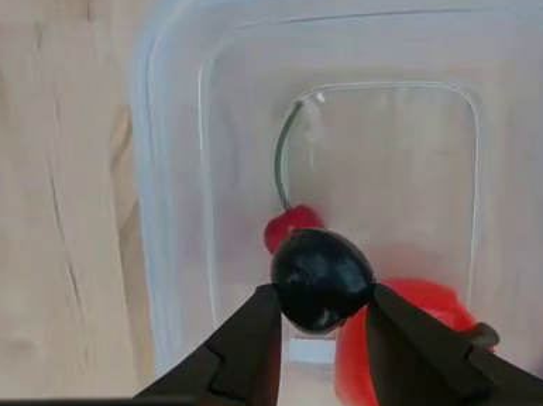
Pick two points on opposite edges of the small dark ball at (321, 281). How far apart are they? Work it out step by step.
Actual span ≈ 2.4 cm
Edges: (285, 238), (350, 316)
Apparent span = sqrt((350 - 285)^2 + (316 - 238)^2) = 102 px
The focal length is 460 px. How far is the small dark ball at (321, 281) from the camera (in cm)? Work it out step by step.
Depth = focal length * actual span / apparent span = 460 * 2.4 / 102 = 10.8 cm
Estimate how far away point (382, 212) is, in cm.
18.6
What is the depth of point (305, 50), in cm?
17.5
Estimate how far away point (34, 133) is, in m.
0.20
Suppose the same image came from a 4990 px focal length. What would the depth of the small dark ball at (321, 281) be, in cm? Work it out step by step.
Depth = focal length * actual span / apparent span = 4990 * 2.4 / 102 = 117.4 cm
